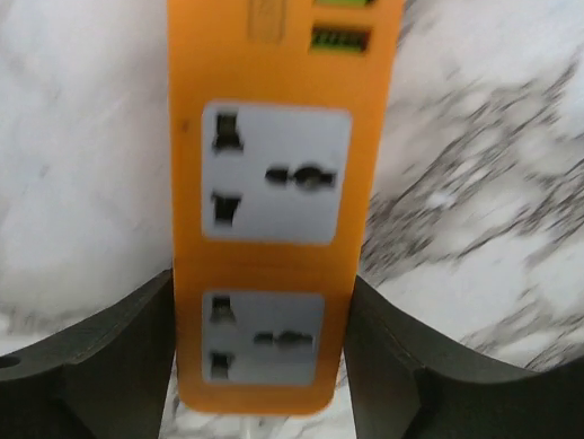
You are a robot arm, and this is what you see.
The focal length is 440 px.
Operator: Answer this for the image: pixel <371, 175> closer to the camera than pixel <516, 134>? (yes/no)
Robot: yes
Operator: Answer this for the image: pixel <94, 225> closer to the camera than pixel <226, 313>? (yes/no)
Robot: no
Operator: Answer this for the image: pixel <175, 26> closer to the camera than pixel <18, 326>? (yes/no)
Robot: yes
